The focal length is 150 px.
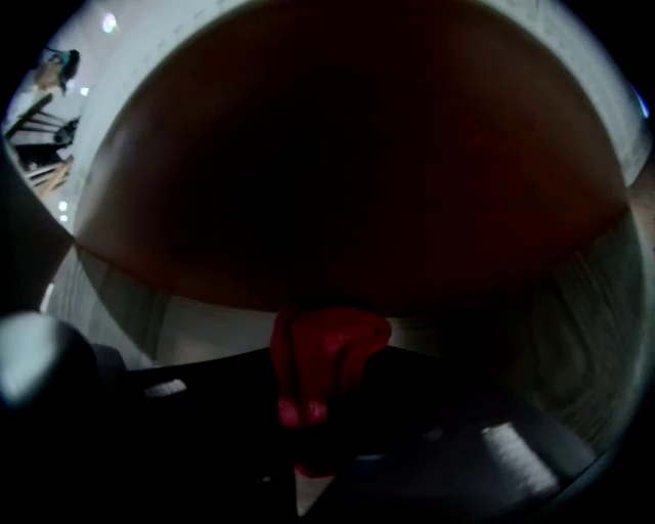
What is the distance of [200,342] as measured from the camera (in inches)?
4.45

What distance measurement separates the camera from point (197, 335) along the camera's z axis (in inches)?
4.58

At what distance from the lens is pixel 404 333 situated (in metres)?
0.113

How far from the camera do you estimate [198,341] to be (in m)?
0.113

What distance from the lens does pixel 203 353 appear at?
4.24 inches

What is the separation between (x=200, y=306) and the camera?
0.430ft

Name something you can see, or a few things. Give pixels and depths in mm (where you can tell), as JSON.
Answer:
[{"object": "dim shelf board", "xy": [204, 317], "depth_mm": 125}, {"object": "red cloth", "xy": [333, 337]}]
